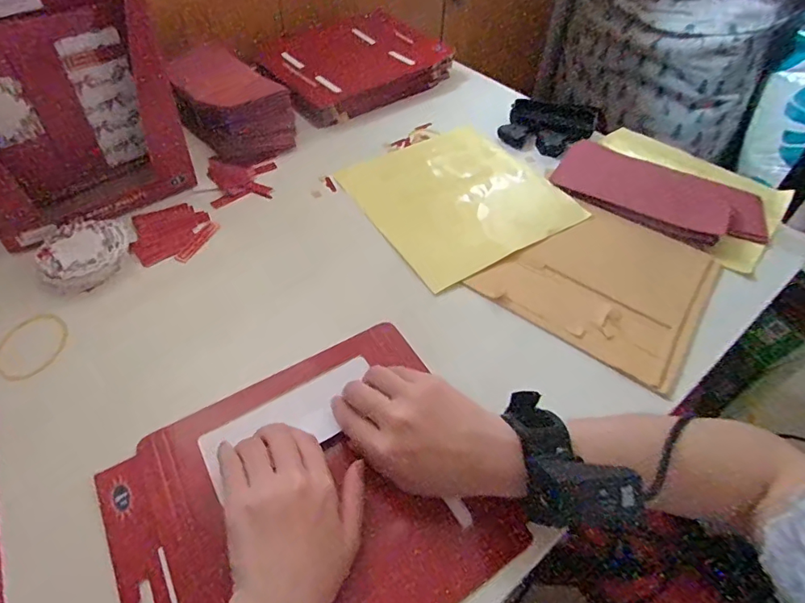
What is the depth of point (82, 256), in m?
0.46
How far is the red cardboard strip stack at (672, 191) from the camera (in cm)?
56.9
